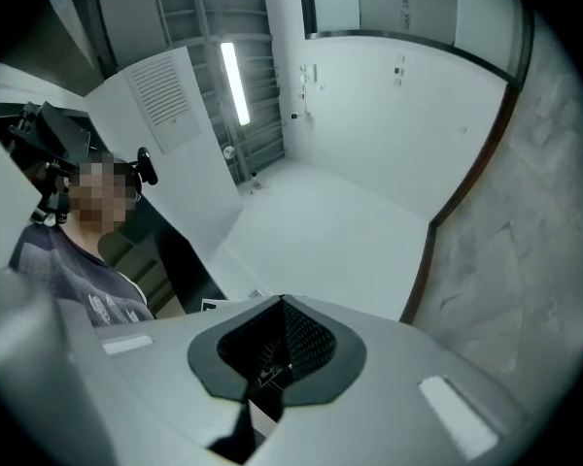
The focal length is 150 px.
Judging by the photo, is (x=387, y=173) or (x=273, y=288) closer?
(x=273, y=288)

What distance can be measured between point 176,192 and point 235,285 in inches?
50.79

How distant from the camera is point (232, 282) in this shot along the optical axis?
5.444 ft

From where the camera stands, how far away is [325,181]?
2.644 metres

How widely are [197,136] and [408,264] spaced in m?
2.954

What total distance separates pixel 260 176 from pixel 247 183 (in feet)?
1.089

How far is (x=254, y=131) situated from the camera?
7.615 feet

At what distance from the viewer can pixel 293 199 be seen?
2405mm

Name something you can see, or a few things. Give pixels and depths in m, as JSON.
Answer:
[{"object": "white wall", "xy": [362, 203], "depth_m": 2.269}]

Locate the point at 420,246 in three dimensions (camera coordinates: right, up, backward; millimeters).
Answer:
(1854, -210, -1755)

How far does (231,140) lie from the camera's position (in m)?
2.046

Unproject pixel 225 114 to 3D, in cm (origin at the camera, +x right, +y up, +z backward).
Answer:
(-97.4, 179.1, -169.9)

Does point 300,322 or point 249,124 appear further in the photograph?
point 249,124

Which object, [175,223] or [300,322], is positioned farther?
[175,223]

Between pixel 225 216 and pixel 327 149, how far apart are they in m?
2.151

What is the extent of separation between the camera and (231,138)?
6.623ft

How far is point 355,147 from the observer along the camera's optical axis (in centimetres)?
206.3

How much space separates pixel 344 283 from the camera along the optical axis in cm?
160.0
